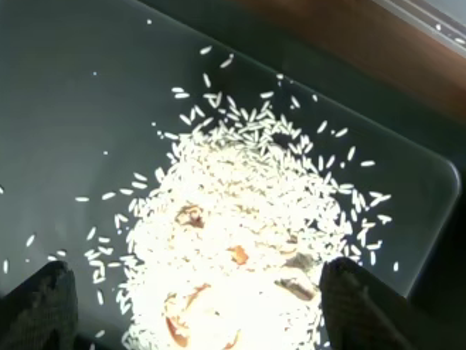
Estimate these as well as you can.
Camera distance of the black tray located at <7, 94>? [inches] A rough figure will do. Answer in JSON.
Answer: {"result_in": 9}
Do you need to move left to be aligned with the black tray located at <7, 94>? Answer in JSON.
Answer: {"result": true}
